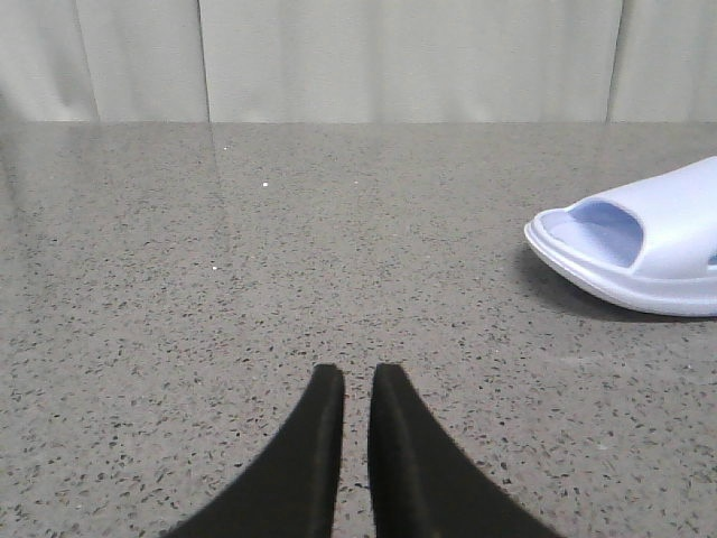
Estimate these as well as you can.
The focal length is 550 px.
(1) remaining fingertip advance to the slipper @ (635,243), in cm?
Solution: 16.8
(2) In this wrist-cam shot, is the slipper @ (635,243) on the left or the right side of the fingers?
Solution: right
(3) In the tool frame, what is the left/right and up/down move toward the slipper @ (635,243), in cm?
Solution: right: 14.4 / down: 2.7
